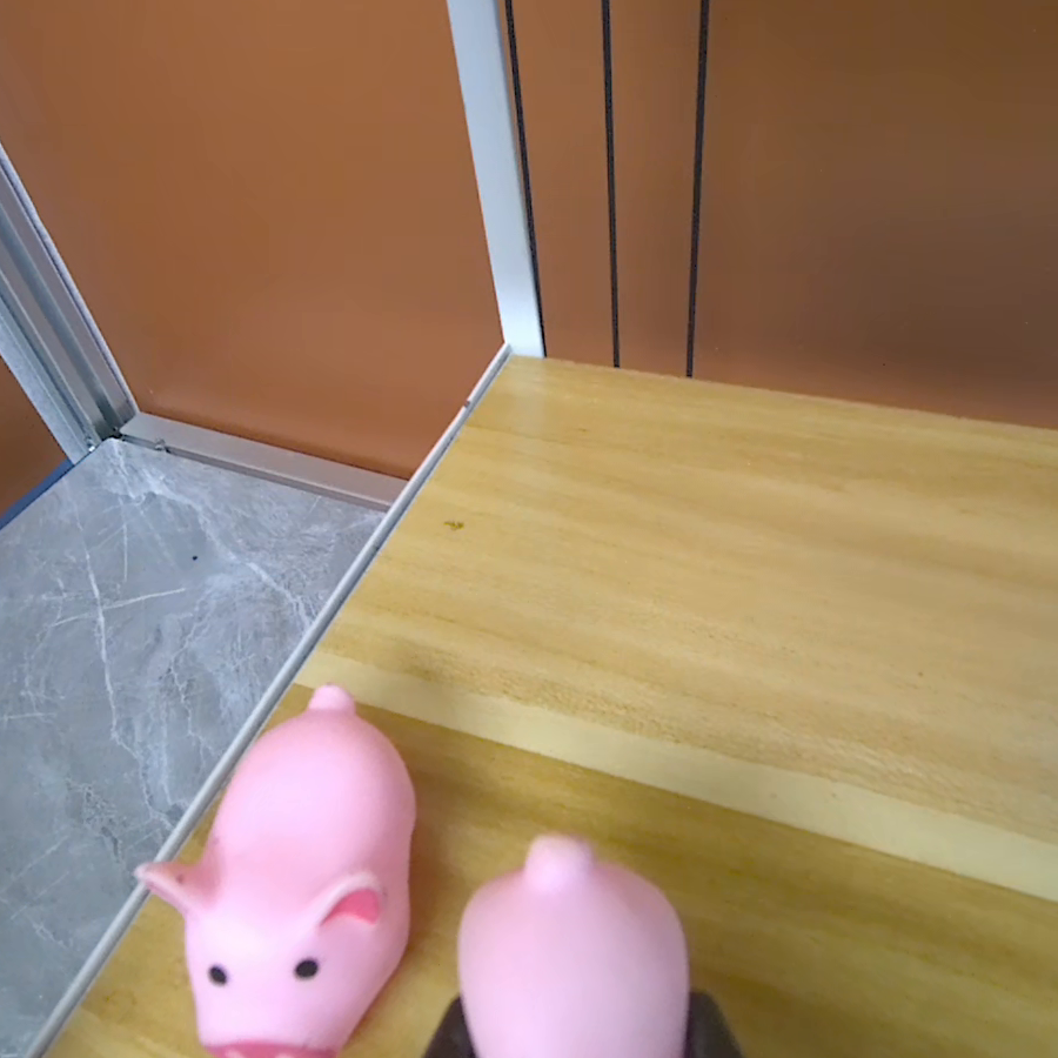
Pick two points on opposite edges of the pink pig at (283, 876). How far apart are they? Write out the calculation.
Real span ≈ 3.3 cm
Edge pixels: (216, 815), (391, 974)
Span in pixels = sqrt((391 - 216)^2 + (974 - 815)^2) = 236 px
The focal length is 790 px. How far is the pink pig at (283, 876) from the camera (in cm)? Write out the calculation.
Distance = focal length * real span / span in pixels = 790 * 3.3 / 236 = 11.0 cm
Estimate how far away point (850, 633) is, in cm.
16.0
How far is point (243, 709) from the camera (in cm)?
35.9
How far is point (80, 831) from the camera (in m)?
0.324
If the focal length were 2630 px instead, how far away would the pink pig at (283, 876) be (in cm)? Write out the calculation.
Distance = focal length * real span / span in pixels = 2630 * 3.3 / 236 = 36.8 cm
